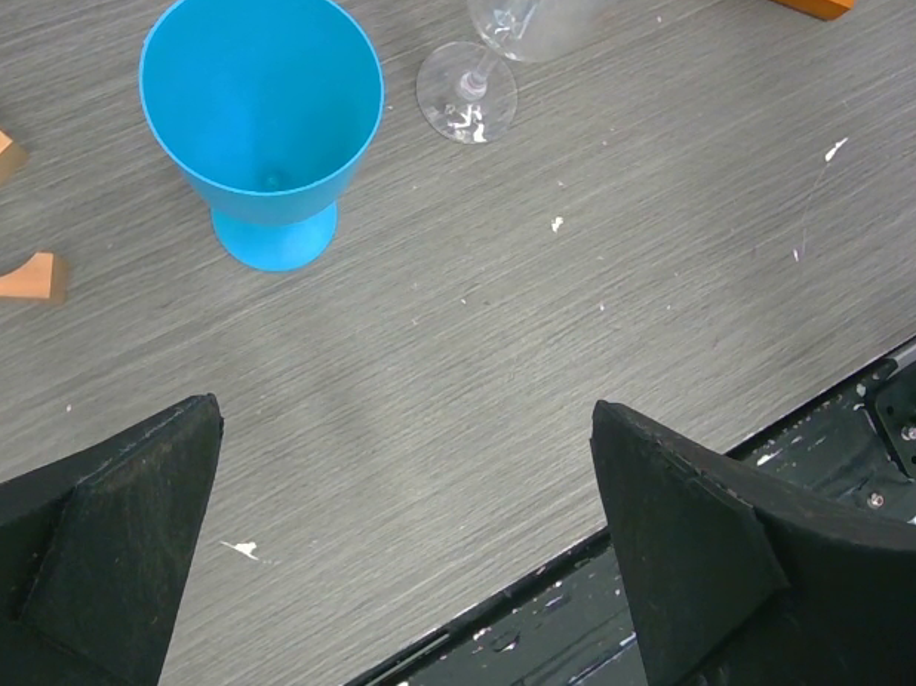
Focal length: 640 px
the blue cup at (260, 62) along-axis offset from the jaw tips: 18.4 centimetres.
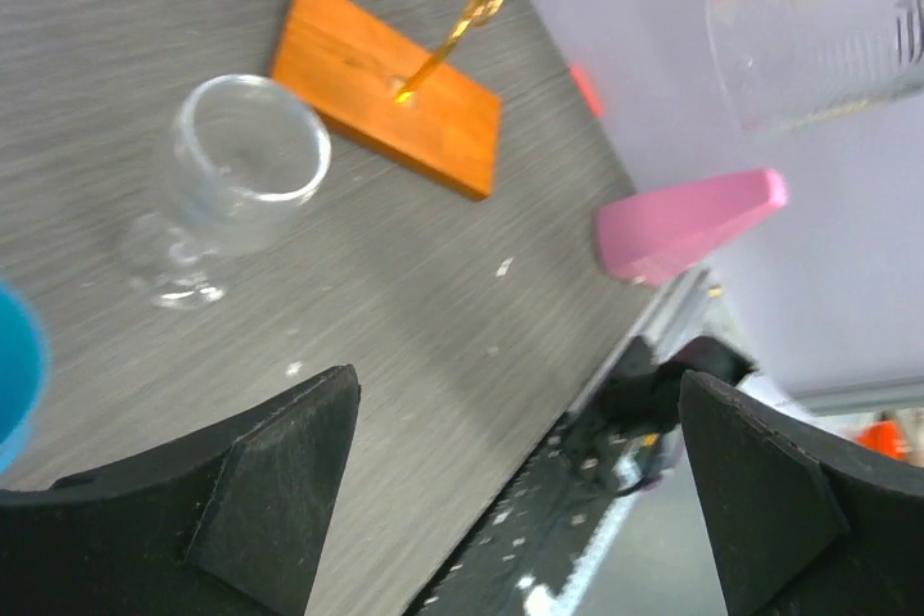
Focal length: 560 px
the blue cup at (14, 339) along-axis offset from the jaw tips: 3.0 centimetres.
